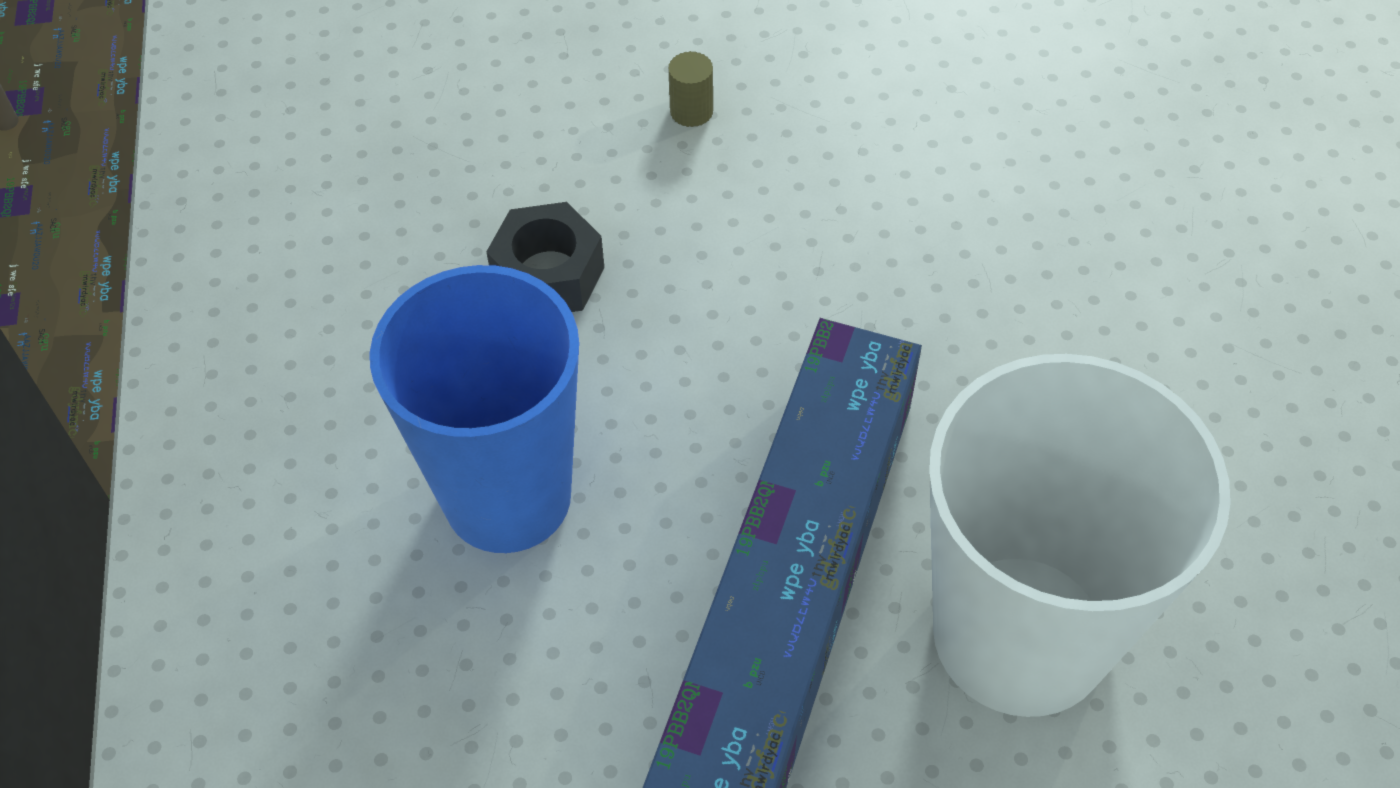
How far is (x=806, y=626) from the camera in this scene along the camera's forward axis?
504 mm

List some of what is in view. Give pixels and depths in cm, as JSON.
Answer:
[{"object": "cap", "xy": [691, 89], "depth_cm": 65.7}]

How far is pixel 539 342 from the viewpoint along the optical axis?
1.752 ft

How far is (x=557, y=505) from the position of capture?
1.820 feet

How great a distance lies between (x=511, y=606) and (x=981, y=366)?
19.8 cm

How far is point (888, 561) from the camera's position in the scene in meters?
0.56

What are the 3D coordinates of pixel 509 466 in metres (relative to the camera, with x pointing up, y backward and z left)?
(-0.023, -0.506, 0.060)

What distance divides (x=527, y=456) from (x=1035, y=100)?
0.986 feet

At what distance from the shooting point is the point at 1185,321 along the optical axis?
618 millimetres

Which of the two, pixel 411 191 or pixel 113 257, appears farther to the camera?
pixel 113 257

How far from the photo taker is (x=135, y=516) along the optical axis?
0.58 meters

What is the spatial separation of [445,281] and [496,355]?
0.04 m

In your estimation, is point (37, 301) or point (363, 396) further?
point (37, 301)

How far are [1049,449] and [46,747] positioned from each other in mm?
1043

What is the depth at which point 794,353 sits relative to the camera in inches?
24.07

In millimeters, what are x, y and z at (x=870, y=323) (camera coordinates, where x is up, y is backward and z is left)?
(27, -619, -65)

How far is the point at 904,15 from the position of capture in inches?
27.98

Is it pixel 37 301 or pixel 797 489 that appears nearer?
pixel 797 489
